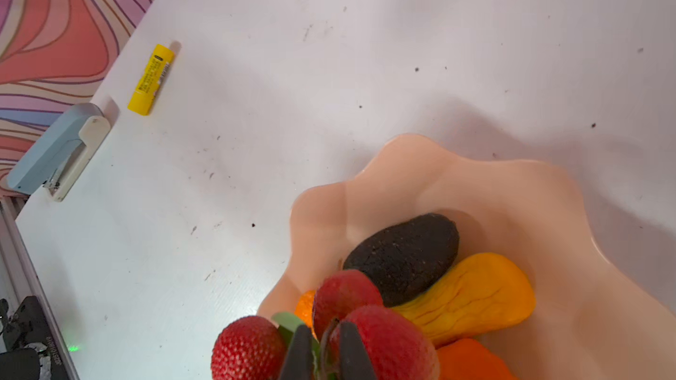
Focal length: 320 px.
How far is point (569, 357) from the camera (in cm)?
20.7
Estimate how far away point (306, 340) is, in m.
0.085
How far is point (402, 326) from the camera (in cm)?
11.2
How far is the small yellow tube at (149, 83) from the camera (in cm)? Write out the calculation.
Real span ≈ 9.6 cm
Edge pixels: (137, 113), (166, 47)
Span in the image = √((166 - 137)² + (113 - 47)²) = 72 px
Distance = focal length · real span / span in the image = 320 · 9.6 / 72 = 42.7 cm
